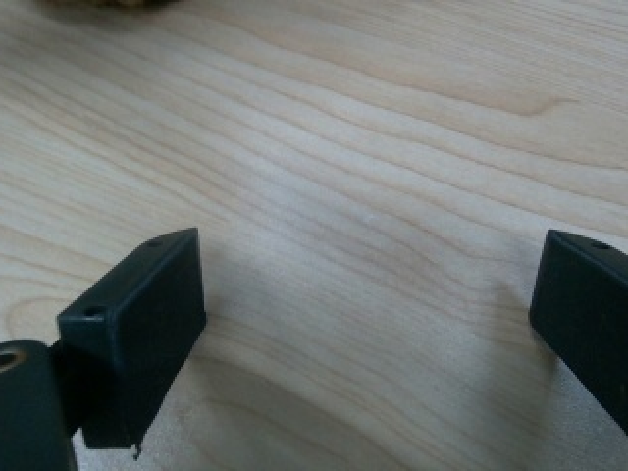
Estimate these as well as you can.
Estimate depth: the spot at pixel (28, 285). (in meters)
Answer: I'd say 0.110 m.
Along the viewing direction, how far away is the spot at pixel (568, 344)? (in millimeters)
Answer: Maybe 78 mm.
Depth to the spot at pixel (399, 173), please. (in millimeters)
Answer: Roughly 122 mm from the viewpoint.
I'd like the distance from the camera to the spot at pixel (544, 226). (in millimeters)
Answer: Looks like 113 mm.
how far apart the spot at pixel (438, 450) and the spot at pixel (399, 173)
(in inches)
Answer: Straight line: 2.8 in.
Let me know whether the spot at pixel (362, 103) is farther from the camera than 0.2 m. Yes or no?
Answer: no
